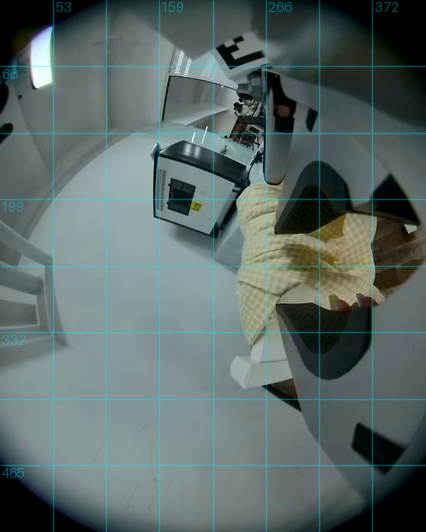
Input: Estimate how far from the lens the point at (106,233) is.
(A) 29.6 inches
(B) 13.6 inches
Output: (A)
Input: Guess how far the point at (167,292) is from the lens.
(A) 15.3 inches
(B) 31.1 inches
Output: (B)
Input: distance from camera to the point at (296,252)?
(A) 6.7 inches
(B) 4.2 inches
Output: (B)
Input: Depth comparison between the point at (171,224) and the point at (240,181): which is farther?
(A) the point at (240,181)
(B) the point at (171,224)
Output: (B)
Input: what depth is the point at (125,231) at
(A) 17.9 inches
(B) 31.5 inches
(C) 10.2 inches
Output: (B)
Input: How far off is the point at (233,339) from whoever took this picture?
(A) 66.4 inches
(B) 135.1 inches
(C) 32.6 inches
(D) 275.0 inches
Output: (C)
